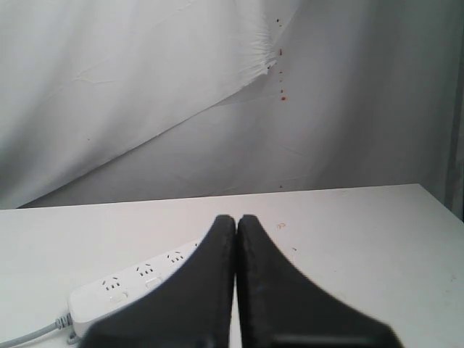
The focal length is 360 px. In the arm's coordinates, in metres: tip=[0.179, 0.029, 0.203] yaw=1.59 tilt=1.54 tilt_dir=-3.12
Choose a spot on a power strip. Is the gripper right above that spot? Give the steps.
Power strip: at (130, 286)
Going straight down, the gripper lands: below the image
Error right in the image ≈ -0.136 m
Error up in the image ≈ 0.239 m
Image right, in the arm's axes = (cos(yaw), sin(yaw)) = (cos(1.59), sin(1.59)) = (-0.019, 1.000)
Image up, in the arm's axes = (-sin(yaw), cos(yaw)) = (-1.000, -0.019)
Move = error right × image right + error up × image up = -0.136 × (-0.019, 1.000) + 0.239 × (-1.000, -0.019) = (-0.236, -0.141) m
New position = tip + move = (0.179, 0.029) + (-0.236, -0.141) = (-0.057, -0.112) m
Length of the move = √((-0.236)² + (-0.141)²) = 0.275 m
Lined up (within 0.02 m)? 0.275 ≥ 0.02, so no
